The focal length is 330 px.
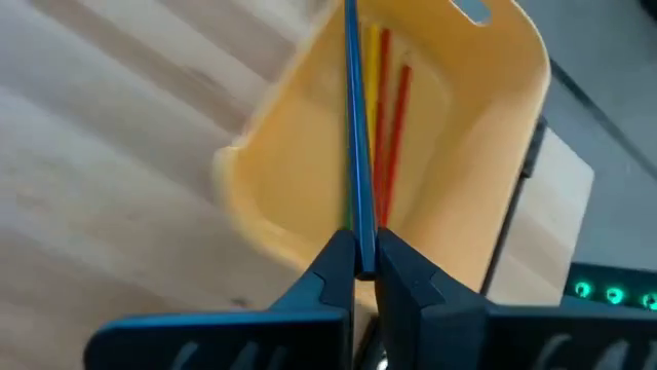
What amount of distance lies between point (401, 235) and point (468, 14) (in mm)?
165

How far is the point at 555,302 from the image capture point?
32.3 cm

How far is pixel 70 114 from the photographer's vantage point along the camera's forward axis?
6.97 inches

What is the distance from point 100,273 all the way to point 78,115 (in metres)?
0.086

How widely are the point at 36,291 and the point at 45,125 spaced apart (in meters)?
0.084

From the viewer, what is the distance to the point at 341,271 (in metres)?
0.074

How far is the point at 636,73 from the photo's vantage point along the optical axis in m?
2.001

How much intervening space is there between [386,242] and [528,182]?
0.288 metres

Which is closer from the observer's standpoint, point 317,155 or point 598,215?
point 317,155

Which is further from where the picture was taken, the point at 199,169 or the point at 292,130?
the point at 292,130

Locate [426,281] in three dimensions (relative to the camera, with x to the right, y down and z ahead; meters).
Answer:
(0.019, 0.020, 0.070)

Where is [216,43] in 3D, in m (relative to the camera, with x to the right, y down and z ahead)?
(-0.076, -0.091, 0.212)

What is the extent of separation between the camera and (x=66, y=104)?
177 mm

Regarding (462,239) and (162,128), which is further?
(462,239)

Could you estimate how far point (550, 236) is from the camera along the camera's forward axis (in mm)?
328

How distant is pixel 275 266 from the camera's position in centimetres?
21.3

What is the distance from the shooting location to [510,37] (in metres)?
0.227
